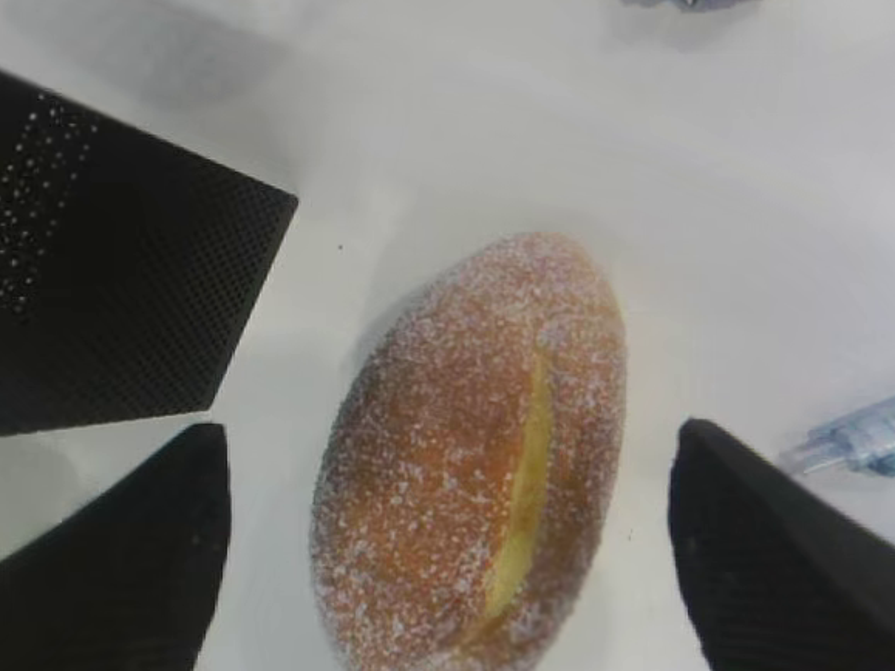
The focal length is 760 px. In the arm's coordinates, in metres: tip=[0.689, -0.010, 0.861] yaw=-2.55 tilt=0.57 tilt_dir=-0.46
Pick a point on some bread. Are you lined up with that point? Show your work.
Bread: pixel (470, 453)
Where the gripper would land: (489, 456)
Gap right in the image ≈ -0.004 m
Gap up in the image ≈ 0.000 m
Image right, in the arm's axes = (cos(yaw), sin(yaw)) = (cos(-2.55), sin(-2.55)) = (-0.830, -0.558)
Image up, in the arm's axes = (-sin(yaw), cos(yaw)) = (0.558, -0.830)
Move = gap right × image right + gap up × image up = -0.004 × (-0.830, -0.558) + 0.000 × (0.558, -0.830) = (0.003, 0.002) m
New position = tip + move = (0.689, -0.010) + (0.003, 0.002) = (0.692, -0.008) m
Length of the move = √(0.003² + 0.002²) = 0.004 m
Lined up (within 0.02 m)? 0.004 < 0.02, so yes
